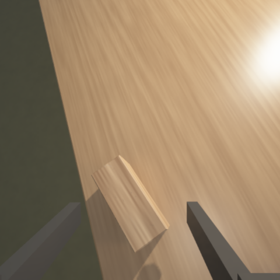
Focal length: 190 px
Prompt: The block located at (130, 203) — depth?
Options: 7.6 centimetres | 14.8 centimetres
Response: 14.8 centimetres

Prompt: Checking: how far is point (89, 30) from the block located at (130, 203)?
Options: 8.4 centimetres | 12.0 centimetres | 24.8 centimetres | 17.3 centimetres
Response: 24.8 centimetres

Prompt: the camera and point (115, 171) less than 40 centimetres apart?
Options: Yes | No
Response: Yes

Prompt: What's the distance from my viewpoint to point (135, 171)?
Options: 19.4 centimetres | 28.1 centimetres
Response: 19.4 centimetres

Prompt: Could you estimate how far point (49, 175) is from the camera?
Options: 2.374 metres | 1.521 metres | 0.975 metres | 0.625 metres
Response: 0.975 metres

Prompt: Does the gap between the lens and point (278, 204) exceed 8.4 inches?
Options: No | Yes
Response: No

